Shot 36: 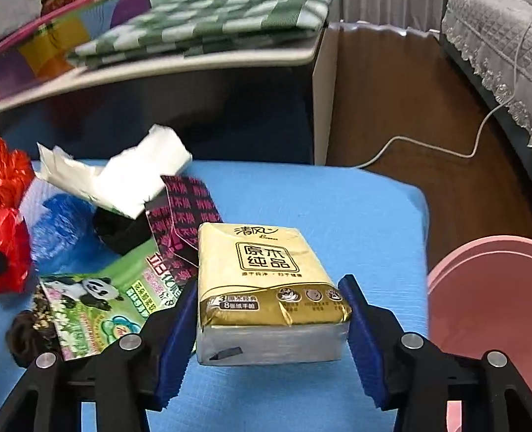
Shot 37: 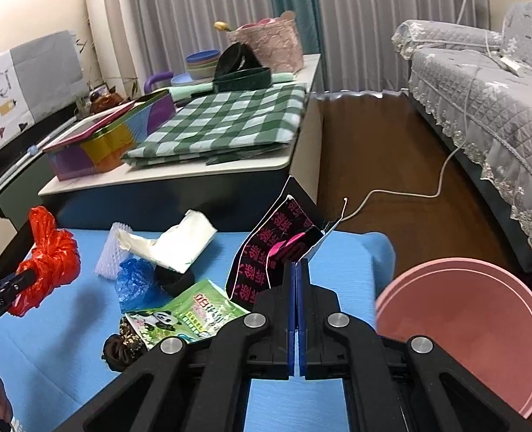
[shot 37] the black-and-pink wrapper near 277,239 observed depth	13 cm
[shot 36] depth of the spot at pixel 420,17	143 cm
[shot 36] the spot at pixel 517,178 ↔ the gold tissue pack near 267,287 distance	85 cm
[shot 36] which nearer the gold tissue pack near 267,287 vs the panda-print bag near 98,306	The gold tissue pack
